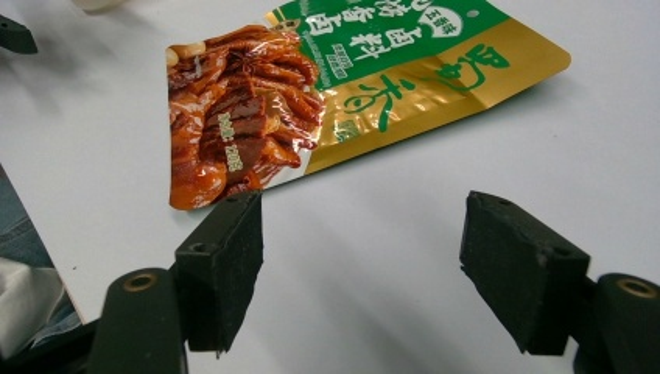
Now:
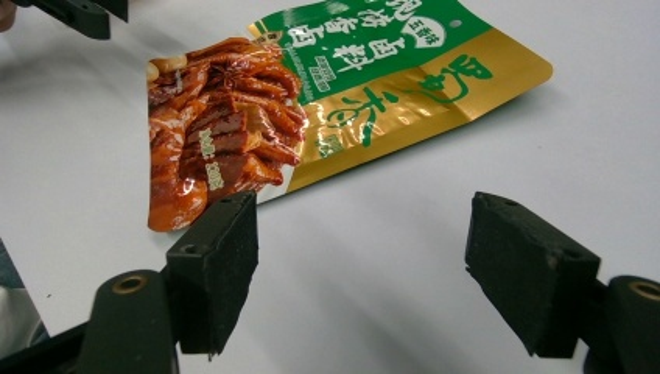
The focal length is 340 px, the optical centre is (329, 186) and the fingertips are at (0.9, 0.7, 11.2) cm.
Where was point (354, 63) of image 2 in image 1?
[371, 51]
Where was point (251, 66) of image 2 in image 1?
[269, 52]
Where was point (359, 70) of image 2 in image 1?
[376, 58]
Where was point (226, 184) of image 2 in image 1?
[245, 166]
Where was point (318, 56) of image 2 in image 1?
[335, 44]
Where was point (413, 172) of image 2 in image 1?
[429, 157]
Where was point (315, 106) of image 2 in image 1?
[332, 92]
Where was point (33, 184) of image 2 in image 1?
[57, 162]
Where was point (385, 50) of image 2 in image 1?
[401, 39]
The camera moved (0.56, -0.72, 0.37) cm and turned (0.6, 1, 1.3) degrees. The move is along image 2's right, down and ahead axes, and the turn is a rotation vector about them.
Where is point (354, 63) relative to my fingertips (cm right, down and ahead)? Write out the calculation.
Same point in image 1: (371, 51)
Lens distortion: small
With the camera's turn undone = (371, 51) rotated by (-0.6, -1, -1.3) degrees = (362, 55)
Parallax in x = 362 - 354 = 8 px, too small to triangulate
Depth ≈ 22.9 cm
Right of the camera = (x - centre x) × depth / focal length = (354 - 329) × 22.9 / 340 = 1.7 cm
Down from the camera = (y - centre y) × depth / focal length = (63 - 186) × 22.9 / 340 = -8.3 cm
From the fingertips = (right, down, depth) - fingertips = (1.7, -8.3, 22.9) - (0.9, 0.7, 11.2) = (0.8, -9.0, 11.7) cm
If I closed now, would that point be between the fingertips? no
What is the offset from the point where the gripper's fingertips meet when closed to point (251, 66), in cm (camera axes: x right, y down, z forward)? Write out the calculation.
Same point in image 1: (269, 52)
Lens distortion: small
With the camera's turn undone = (269, 52) rotated by (-0.6, -1, -1.3) degrees = (260, 57)
Parallax in x = 260 - 251 = 9 px, too small to triangulate
Depth ≈ 23.5 cm
Right of the camera = (x - centre x) × depth / focal length = (251 - 329) × 23.5 / 340 = -5.4 cm
Down from the camera = (y - centre y) × depth / focal length = (66 - 186) × 23.5 / 340 = -8.3 cm
From the fingertips = (right, down, depth) - fingertips = (-5.4, -8.3, 23.5) - (0.9, 0.7, 11.2) = (-6.3, -9.0, 12.3) cm
If I closed now, would that point be between the fingertips? no
